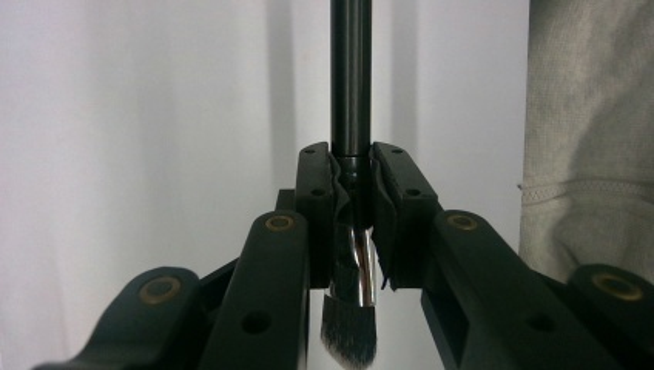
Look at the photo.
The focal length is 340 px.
range to point column 424, row 242	0.080m.
point column 59, row 252 or the makeup brush seen at column 350, row 116 farther away	Point column 59, row 252.
point column 434, row 28 depth estimate	0.171m.
